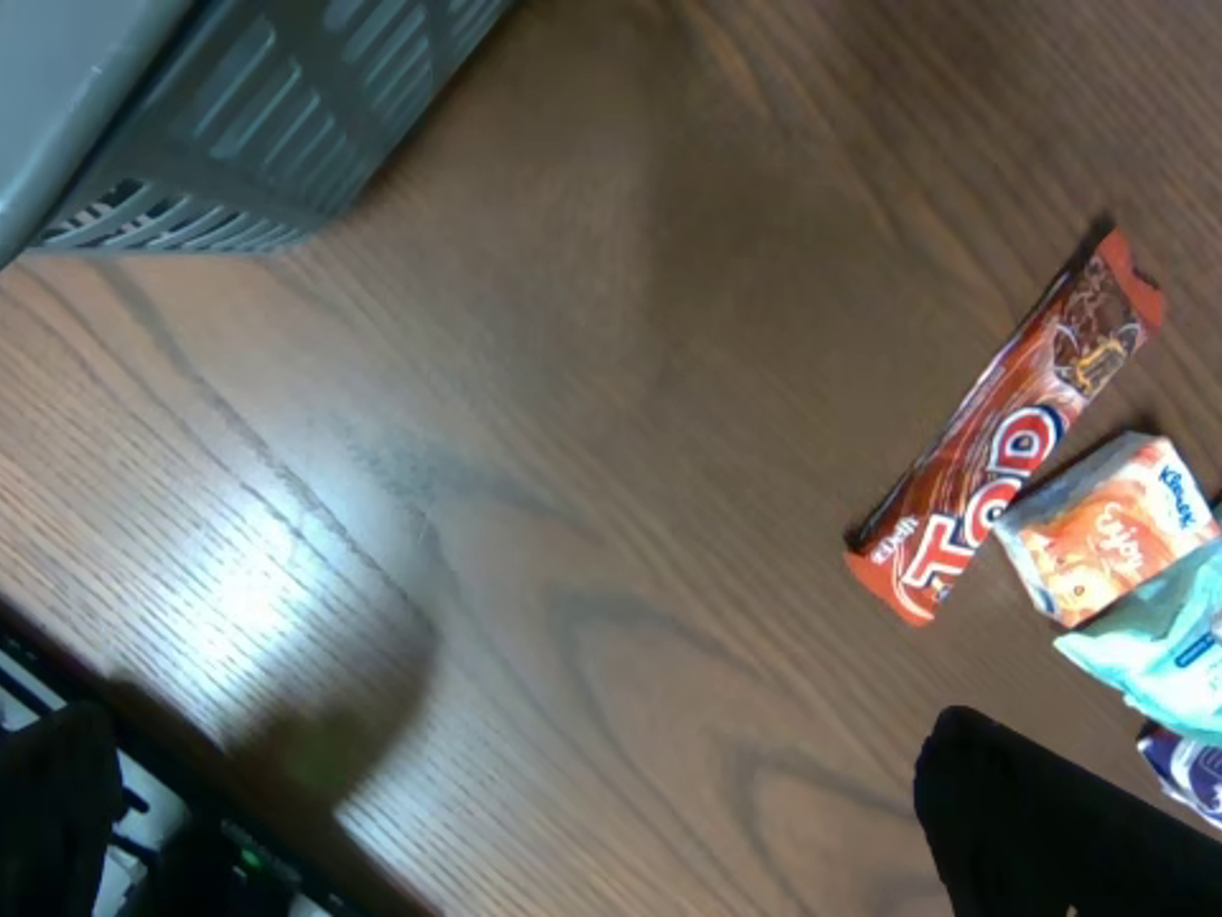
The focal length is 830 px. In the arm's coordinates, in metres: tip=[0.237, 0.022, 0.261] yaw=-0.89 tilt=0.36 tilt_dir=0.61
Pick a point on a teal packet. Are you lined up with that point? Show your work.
Teal packet: at (1179, 638)
Where the gripper would land: (496, 475)
Error right in the picture ≈ 0.282 m
Error up in the picture ≈ -0.060 m
Picture right, in the arm's axes = (cos(yaw), sin(yaw)) = (cos(-0.89), sin(-0.89)) = (0.629, -0.777)
Picture up, in the arm's axes = (-sin(yaw), cos(yaw)) = (0.777, 0.629)
Move = error right · picture right + error up · picture up = 0.282 · (0.629, -0.777) + (-0.060) · (0.777, 0.629) = (0.131, -0.257) m
Goal = tip + move = (0.237, 0.022) + (0.131, -0.257) = (0.368, -0.235) m
Distance to move = √(0.131² + (-0.257)²) = 0.288 m
Lined up (within 0.02 m)? 0.288 ≥ 0.02, so no
